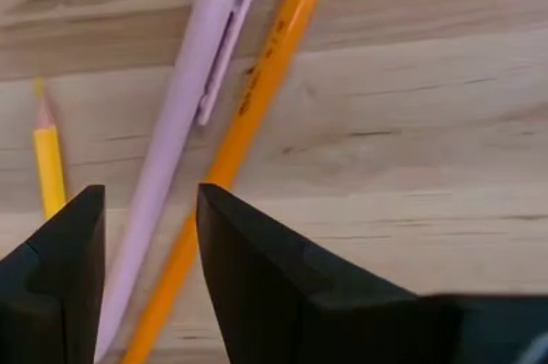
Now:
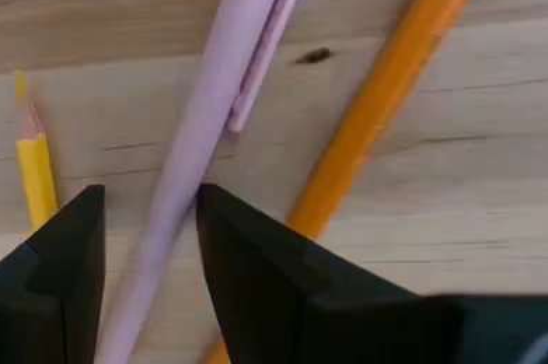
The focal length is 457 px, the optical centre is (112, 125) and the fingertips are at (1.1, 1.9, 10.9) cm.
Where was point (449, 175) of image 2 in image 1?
[374, 163]
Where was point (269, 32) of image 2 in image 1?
[224, 48]
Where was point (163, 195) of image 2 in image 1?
[146, 180]
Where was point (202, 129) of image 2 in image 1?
[176, 124]
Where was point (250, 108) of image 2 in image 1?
[212, 106]
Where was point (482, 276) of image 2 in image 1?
[409, 251]
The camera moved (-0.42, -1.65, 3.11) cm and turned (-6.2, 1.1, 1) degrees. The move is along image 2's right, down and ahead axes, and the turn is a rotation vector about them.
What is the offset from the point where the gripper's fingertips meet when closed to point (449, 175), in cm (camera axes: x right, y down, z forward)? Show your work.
In image 1: (374, 163)
Lens distortion: small
Without the rotation = (374, 163) rotated by (6.2, -1.1, -1) degrees = (362, 109)
Parallax in x = 362 - 449 = -87 px
Pixels from centre = 362 - 112 = 250 px
Depth = (focal length * move right - pixels from centre * move ahead) / parallax = (457 * (-0.42) - 250 * 3.11) / (-87) = (-191.94 - 777.5) / (-87) = -969.44 / (-87) = 11.1 cm
Right of the camera = (x - centre x) * depth / focal length = (449 - 112) * 11.1 / 457 = 8.2 cm
Down from the camera = (y - centre y) * depth / focal length = (175 - 125) * 11.1 / 457 = 1.2 cm
From the fingertips = (right, down, depth) - fingertips = (8.2, 1.2, 11.1) - (1.1, 1.9, 10.9) = (7.1, -0.7, 0.2) cm
If I closed now, would that point be between the fingertips? no
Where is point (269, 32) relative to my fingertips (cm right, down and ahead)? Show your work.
In image 1: (224, 48)
Lens distortion: small
Without the rotation = (224, 48) rotated by (6.2, -1.1, -1) degrees = (216, -5)
Parallax in x = 216 - 269 = -53 px
Pixels from centre = 216 - 112 = 104 px
Depth = (focal length * move right - pixels from centre * move ahead) / parallax = (457 * (-0.42) - 104 * 3.11) / (-53) = (-191.94 - 323.44) / (-53) = -515.38 / (-53) = 9.7 cm
Right of the camera = (x - centre x) * depth / focal length = (269 - 112) * 9.7 / 457 = 3.3 cm
Down from the camera = (y - centre y) * depth / focal length = (32 - 125) * 9.7 / 457 = -2.0 cm
From the fingertips = (right, down, depth) - fingertips = (3.3, -2.0, 9.7) - (1.1, 1.9, 10.9) = (2.2, -3.9, -1.2) cm
If I closed now, would that point be between the fingertips? no
